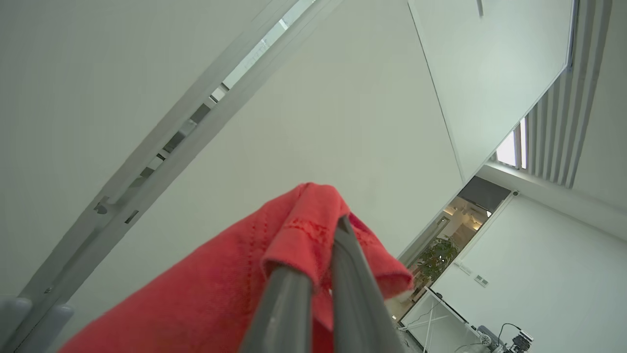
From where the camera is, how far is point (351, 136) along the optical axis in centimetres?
64.7

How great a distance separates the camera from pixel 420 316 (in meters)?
3.33

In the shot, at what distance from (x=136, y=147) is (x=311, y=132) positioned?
35.9 cm

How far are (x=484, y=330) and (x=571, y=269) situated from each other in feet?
3.88

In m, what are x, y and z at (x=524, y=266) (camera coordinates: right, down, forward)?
(2.559, 1.082, 2.823)

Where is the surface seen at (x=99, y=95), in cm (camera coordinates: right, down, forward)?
(-34.5, -13.1, 37.4)

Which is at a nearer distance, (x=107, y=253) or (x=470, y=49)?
(x=107, y=253)

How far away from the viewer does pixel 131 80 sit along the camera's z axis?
1.263 ft

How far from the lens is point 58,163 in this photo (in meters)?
0.39

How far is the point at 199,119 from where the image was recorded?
46.5cm

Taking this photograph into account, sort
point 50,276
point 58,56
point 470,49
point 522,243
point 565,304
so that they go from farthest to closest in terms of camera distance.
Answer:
point 522,243, point 565,304, point 470,49, point 50,276, point 58,56

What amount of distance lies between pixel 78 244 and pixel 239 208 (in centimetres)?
32.2

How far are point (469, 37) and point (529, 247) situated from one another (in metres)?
3.38

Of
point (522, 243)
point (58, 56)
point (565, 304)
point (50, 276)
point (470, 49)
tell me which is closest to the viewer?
point (58, 56)

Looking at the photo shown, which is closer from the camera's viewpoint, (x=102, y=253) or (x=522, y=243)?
(x=102, y=253)

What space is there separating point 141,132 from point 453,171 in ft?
3.39

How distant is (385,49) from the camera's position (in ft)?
1.87

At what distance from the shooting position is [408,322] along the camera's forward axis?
133.34 inches

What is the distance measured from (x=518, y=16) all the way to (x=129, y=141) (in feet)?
3.69

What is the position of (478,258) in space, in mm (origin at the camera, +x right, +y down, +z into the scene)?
(2219, 1087, 3173)

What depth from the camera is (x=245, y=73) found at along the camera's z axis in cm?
46.1

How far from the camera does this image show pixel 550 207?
9.556 feet

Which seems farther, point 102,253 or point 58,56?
point 102,253
